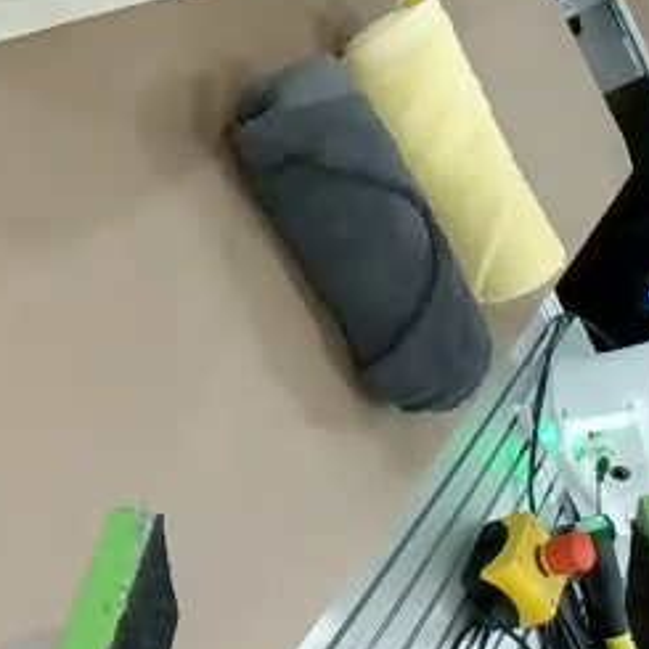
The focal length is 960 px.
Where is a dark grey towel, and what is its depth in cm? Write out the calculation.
Position in the image: (340, 194)
Opposite edges: (272, 80), (458, 404)
Apparent size = √((458 - 272)² + (404 - 80)²) = 374 px
True size ≈ 20.5 cm
Distance = focal length · true size / apparent size = 960 · 20.5 / 374 = 52.6 cm
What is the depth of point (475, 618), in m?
0.818
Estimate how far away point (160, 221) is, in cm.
46.3
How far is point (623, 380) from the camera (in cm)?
102.7
